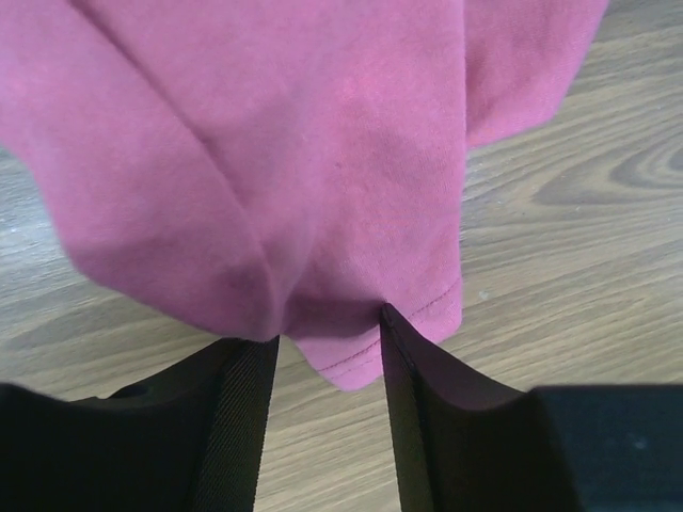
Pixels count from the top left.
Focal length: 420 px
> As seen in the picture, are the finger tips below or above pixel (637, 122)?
below
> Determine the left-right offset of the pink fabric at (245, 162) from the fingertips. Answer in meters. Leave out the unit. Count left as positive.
+0.018
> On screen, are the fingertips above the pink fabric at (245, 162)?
no
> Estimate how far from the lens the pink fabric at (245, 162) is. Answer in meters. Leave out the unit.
0.104
